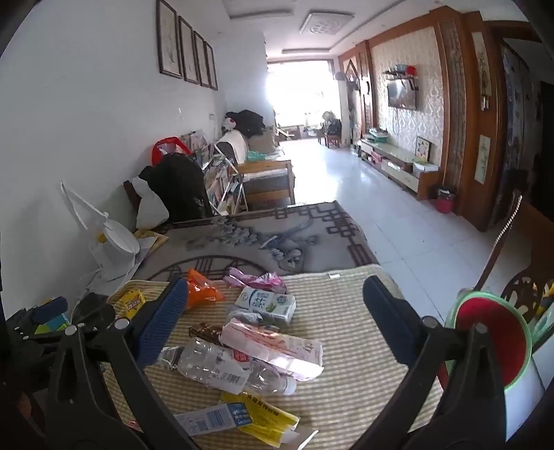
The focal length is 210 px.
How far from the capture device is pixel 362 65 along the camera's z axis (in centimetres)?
308.0

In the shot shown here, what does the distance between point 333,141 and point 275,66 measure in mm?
2315

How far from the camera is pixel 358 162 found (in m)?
3.54

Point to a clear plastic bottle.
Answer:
[222,367]

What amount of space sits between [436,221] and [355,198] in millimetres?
1017

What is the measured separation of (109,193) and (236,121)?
280.1 cm

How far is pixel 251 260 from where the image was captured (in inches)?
21.39

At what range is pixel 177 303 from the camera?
0.332 feet

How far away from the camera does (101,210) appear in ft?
2.13

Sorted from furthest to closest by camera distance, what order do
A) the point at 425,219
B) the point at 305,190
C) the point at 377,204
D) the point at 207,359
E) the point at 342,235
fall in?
1. the point at 305,190
2. the point at 377,204
3. the point at 425,219
4. the point at 342,235
5. the point at 207,359

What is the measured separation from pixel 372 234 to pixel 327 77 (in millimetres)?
4380

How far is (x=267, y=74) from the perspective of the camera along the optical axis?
10.027 feet

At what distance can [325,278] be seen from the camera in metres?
0.46

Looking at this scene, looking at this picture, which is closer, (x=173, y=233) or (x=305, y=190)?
(x=173, y=233)

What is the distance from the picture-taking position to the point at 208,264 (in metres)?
0.54

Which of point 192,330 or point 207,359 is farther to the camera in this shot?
point 192,330

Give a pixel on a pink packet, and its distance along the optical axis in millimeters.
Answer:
(274, 346), 279 millimeters

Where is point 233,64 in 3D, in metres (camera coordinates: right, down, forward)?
(-0.686, -2.480, 2.770)

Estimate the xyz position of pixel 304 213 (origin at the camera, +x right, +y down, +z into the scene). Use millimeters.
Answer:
(96, -11, 723)
